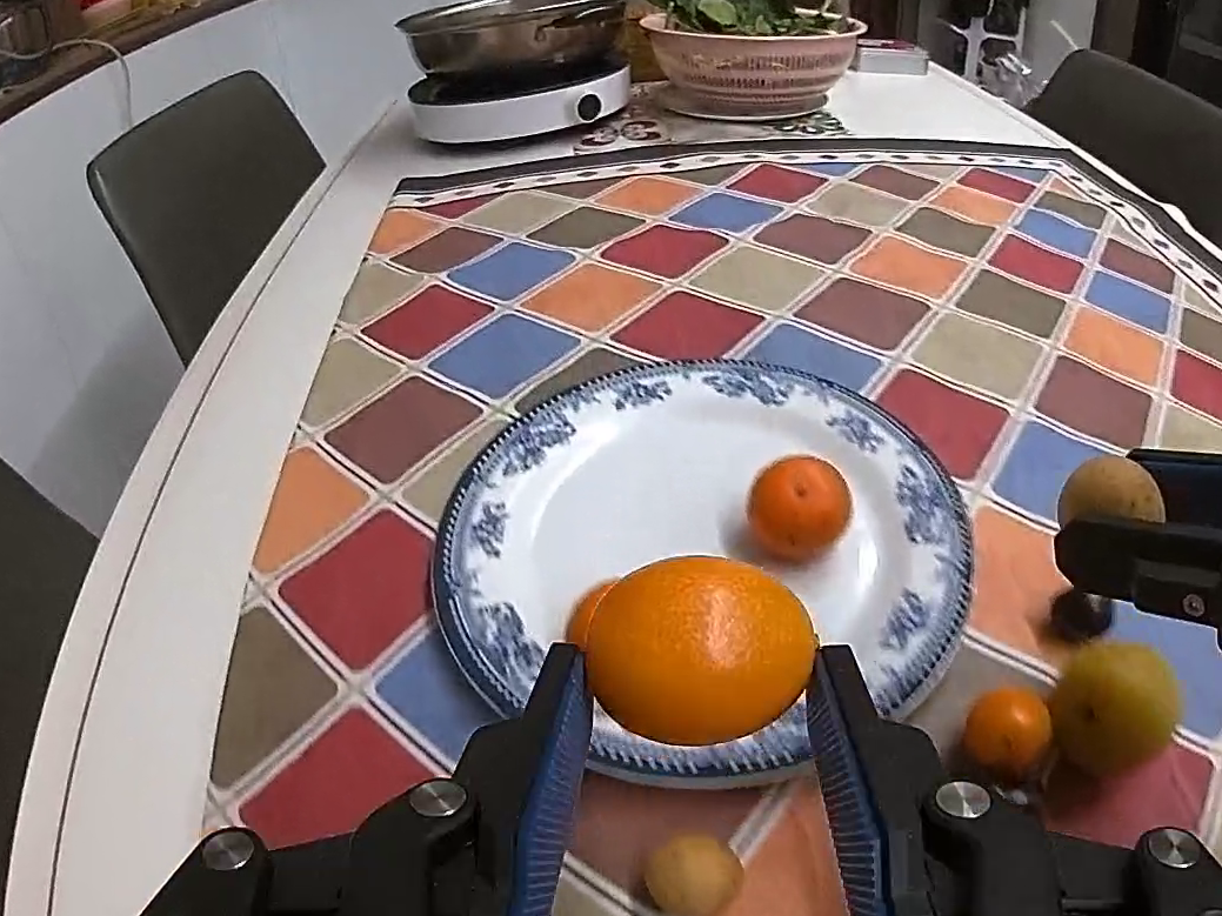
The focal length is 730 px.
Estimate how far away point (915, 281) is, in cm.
45.3
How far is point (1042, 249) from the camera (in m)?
0.497
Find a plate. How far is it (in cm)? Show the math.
Position in the image: (632, 470)
Edge pixels: (439, 537), (970, 539)
Apparent size = √((970 − 439)² + (539 − 537)²) = 531 px
Actual size ≈ 21.7 cm
Distance = focal length × actual size / apparent size = 730 × 21.7 / 531 = 29.8 cm
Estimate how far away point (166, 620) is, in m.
0.267
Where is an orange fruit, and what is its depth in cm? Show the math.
Position in the image: (696, 650)
Edge pixels: (586, 650), (815, 650)
Apparent size = 815 − 586 = 229 px
Actual size ≈ 3.4 cm
Distance = focal length × actual size / apparent size = 730 × 3.4 / 229 = 10.8 cm
